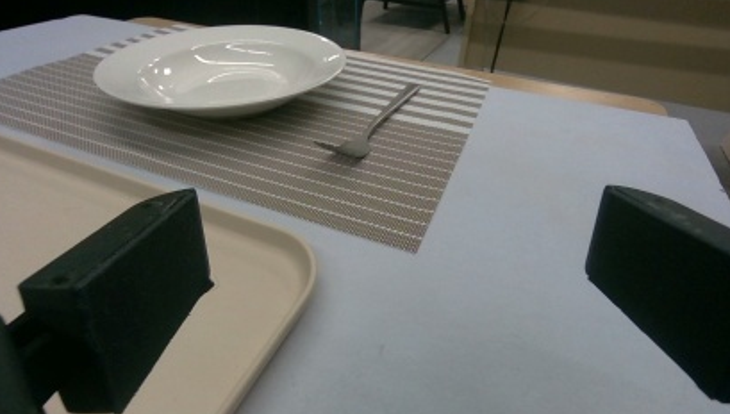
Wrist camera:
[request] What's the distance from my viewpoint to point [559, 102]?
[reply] Approx. 383 mm
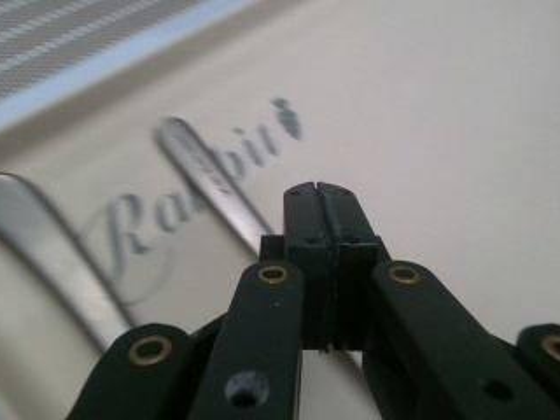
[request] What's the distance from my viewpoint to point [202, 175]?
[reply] Approx. 135 mm
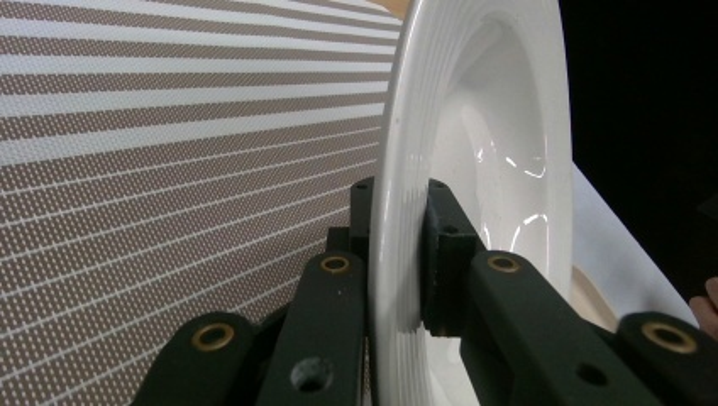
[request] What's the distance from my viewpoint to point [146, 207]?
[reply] Approx. 160 mm
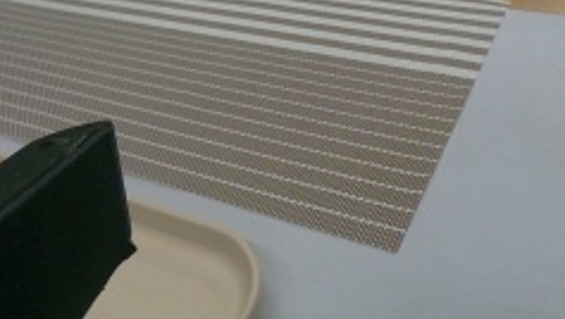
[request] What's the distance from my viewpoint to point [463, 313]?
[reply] Approx. 186 mm
